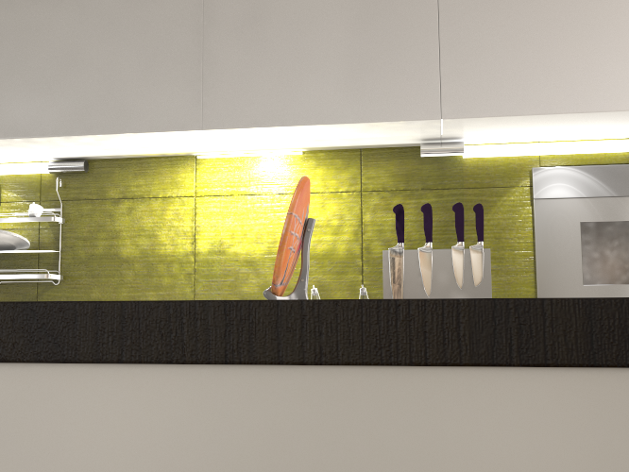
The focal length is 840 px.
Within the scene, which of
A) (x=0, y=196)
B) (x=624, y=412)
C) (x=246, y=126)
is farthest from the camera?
(x=0, y=196)

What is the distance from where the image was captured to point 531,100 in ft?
7.07

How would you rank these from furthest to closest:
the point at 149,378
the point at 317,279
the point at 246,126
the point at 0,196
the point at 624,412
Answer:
the point at 0,196, the point at 317,279, the point at 246,126, the point at 149,378, the point at 624,412

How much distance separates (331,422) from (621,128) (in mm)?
1887

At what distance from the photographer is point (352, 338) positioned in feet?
2.23

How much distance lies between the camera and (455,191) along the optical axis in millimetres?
2493

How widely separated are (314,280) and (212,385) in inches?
72.1

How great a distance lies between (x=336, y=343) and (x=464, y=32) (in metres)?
1.68

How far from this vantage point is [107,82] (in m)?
2.33

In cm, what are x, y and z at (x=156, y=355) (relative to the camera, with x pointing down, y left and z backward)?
(10, 13, -70)

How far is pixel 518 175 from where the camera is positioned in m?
2.47

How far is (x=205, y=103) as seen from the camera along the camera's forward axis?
2.28 metres

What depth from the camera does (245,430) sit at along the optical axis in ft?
2.27

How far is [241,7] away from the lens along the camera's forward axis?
2.29 metres

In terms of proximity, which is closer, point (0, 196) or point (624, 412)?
point (624, 412)

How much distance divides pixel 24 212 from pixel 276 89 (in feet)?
3.28

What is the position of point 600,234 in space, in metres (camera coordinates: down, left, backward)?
(0.00, -0.81, -2.41)

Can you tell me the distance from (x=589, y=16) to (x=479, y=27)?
0.28 m

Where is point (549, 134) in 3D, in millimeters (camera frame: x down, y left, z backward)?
(-286, -660, -2380)

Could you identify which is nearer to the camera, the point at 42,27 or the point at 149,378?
the point at 149,378

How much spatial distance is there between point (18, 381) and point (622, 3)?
6.24ft

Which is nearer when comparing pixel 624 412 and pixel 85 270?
pixel 624 412

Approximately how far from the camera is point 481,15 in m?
2.20
